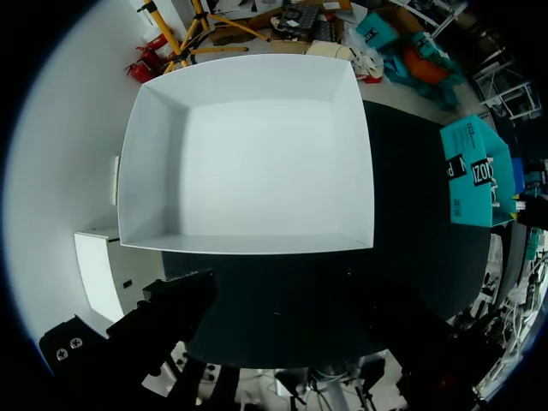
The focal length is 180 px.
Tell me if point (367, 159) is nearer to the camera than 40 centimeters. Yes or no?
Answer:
Yes
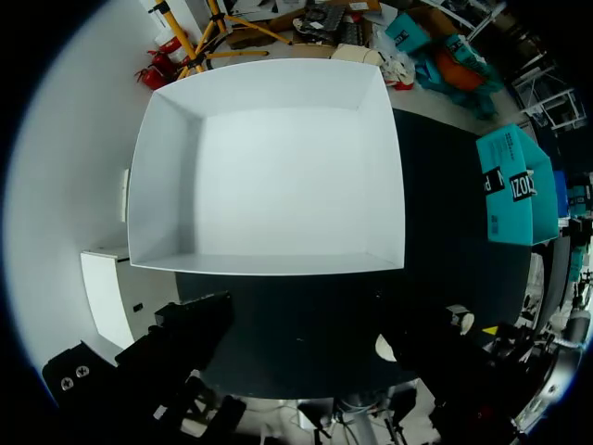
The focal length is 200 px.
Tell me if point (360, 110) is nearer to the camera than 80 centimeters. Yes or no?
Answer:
Yes
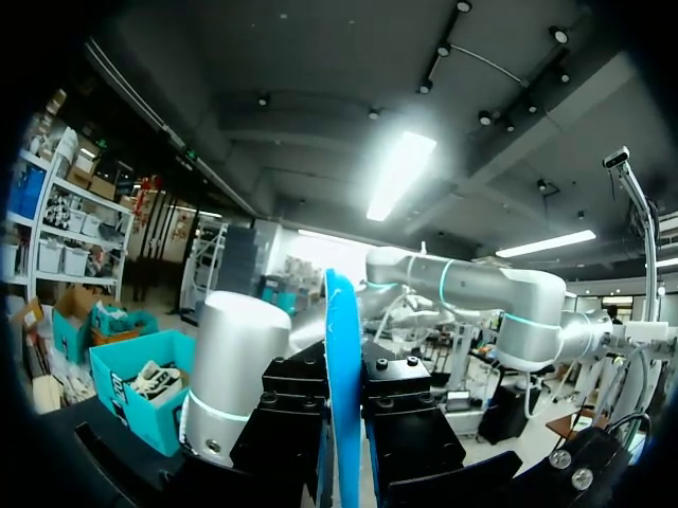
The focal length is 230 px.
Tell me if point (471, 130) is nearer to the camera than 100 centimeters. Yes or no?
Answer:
No
